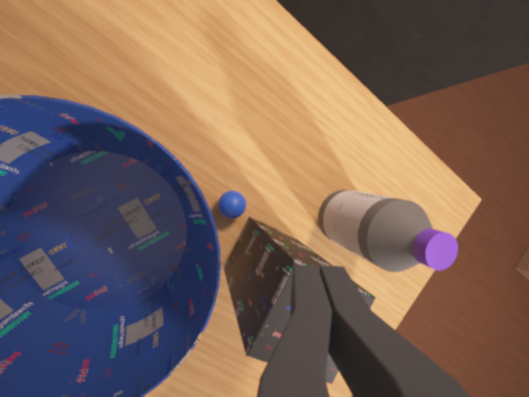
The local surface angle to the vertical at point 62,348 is 17 degrees.
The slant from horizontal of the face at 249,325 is 90 degrees.
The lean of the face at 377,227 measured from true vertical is 36 degrees.
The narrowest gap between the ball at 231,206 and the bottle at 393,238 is 3.8 inches.
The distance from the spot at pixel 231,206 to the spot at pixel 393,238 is 6.1 inches.
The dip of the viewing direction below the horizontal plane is 75 degrees.
